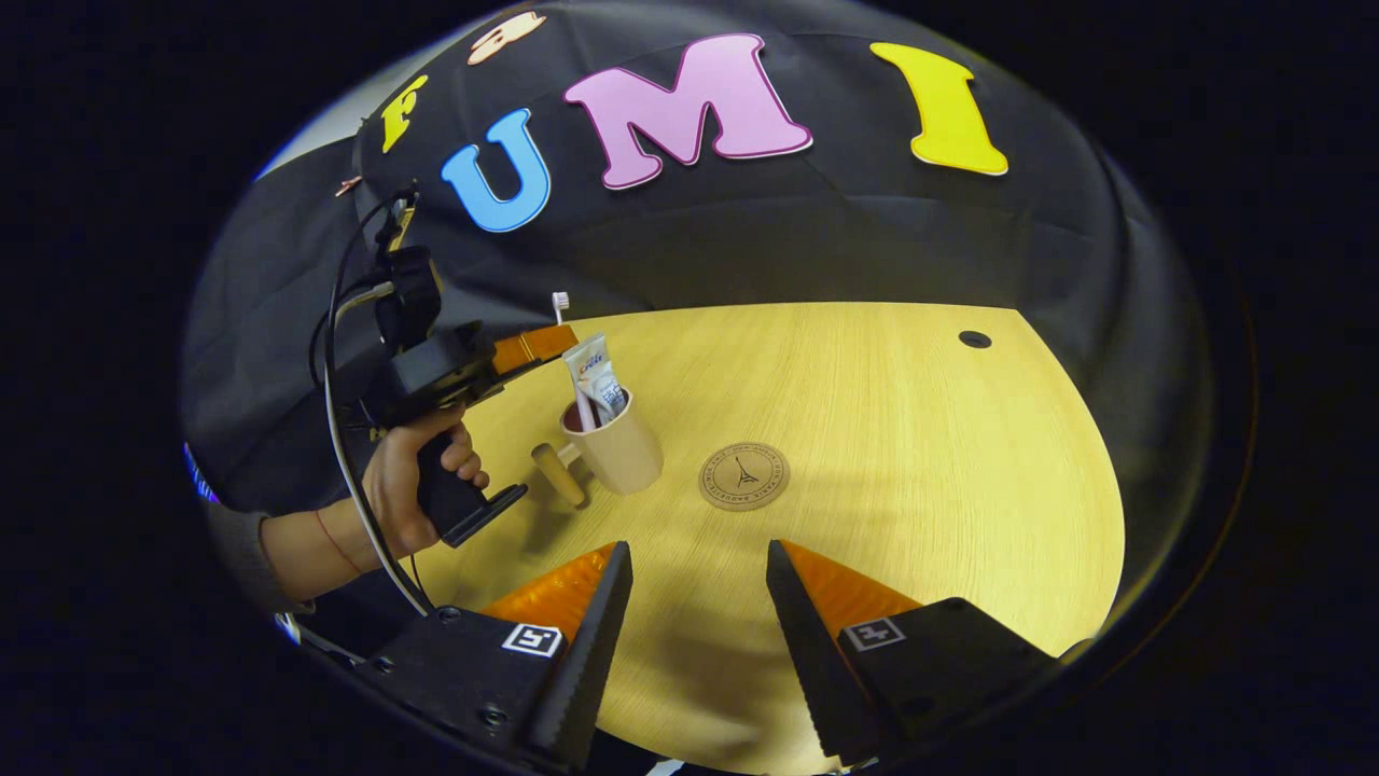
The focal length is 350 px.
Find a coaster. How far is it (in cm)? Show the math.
Location: (744, 475)
Opposite edges: (699, 476), (788, 476)
Size in the image = 788 - 699 = 89 px
Real size: about 8.4 cm
Distance from the camera = focal length * real size / size in the image = 350 * 8.4 / 89 = 33.0 cm
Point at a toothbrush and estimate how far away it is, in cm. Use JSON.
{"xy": [586, 407], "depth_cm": 30.2}
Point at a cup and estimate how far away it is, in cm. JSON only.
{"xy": [620, 451], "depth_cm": 30.8}
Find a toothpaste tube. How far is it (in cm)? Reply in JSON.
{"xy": [586, 357], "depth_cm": 29.4}
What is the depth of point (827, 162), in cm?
36.7
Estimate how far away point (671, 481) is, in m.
0.333
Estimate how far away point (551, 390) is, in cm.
59.2
